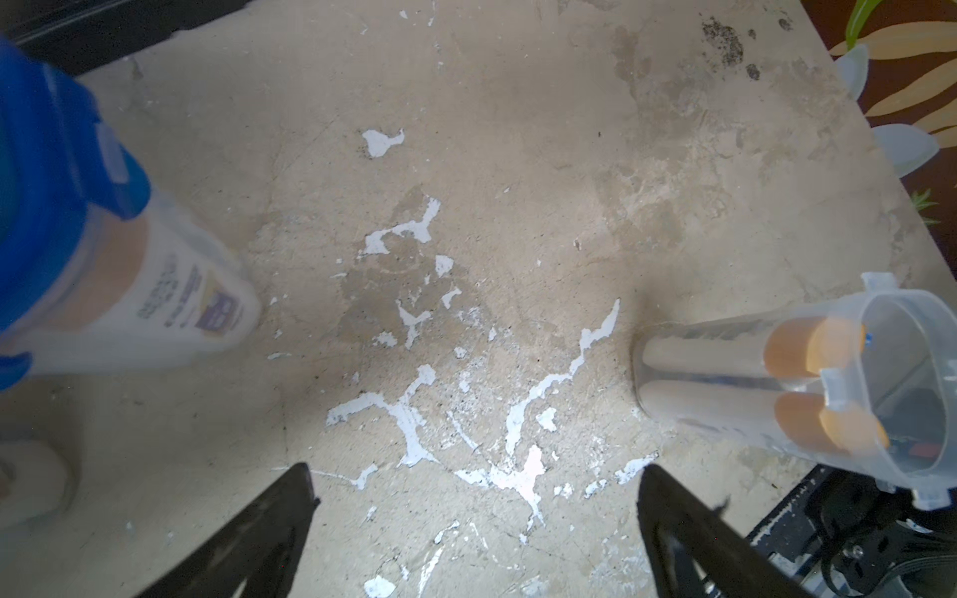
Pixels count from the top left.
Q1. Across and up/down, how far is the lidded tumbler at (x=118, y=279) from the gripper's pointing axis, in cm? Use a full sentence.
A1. In the gripper's own frame, pointing the fingers straight at the lidded tumbler at (x=118, y=279) calls for a shift of 11 centimeters left and 5 centimeters up.

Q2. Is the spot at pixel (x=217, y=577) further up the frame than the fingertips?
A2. No.

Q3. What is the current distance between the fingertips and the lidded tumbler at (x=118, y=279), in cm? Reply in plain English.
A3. Straight-line range from the fingertips to the lidded tumbler at (x=118, y=279): 12 centimeters.

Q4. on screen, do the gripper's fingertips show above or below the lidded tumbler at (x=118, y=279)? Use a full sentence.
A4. In the photo, the gripper's fingertips are below the lidded tumbler at (x=118, y=279).

